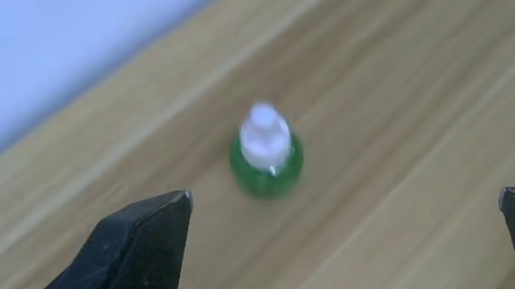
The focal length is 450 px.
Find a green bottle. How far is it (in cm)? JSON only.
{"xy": [267, 157], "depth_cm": 28.6}
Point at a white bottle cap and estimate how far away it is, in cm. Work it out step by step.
Pixel: (264, 131)
Opposite edges: (240, 136), (290, 136)
Size in pixels = 290 - 240 = 50 px
True size ≈ 3.1 cm
Distance from the camera = focal length * true size / size in pixels = 450 * 3.1 / 50 = 27.9 cm
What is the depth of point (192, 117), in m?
0.33
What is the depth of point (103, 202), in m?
0.31
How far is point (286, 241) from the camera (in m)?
0.31
